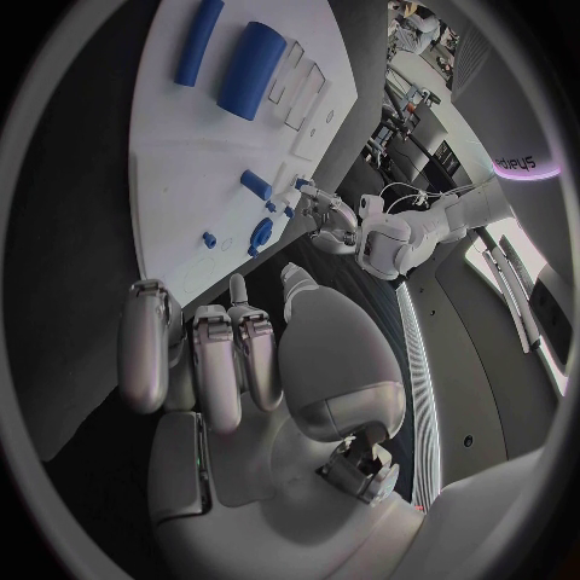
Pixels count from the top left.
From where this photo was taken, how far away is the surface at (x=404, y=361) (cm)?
161.1 cm
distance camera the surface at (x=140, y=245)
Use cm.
10.9 cm
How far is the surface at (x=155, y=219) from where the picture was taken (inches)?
4.1 in
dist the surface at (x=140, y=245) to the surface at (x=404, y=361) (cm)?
231.3 cm
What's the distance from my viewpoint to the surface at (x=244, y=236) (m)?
0.294 m
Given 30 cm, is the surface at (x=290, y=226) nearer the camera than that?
no
